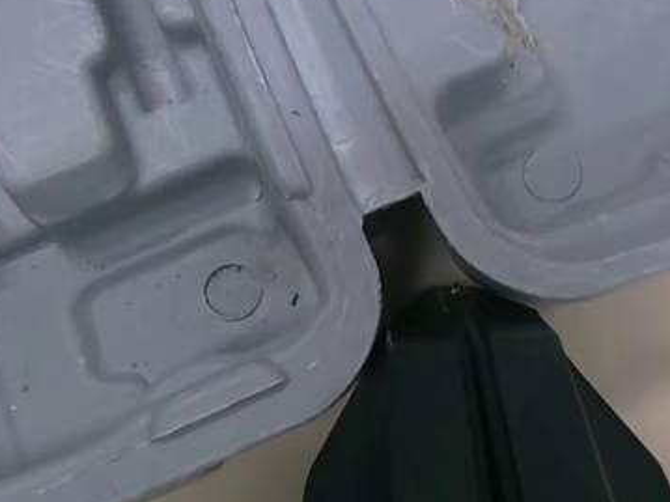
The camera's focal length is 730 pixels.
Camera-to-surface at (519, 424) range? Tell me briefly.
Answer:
The surface at (519, 424) sits about 0.064 m away.
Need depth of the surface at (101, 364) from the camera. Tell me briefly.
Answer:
The depth is 0.098 m.
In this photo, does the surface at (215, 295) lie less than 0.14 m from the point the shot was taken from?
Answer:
yes
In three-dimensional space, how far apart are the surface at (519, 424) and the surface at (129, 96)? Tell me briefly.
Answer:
It comes to 0.068 m.
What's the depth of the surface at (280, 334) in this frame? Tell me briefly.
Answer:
About 0.097 m.
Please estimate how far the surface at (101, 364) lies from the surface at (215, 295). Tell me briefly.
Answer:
Just about 0.017 m.
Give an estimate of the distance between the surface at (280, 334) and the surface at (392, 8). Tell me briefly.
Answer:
They're about 0.045 m apart.
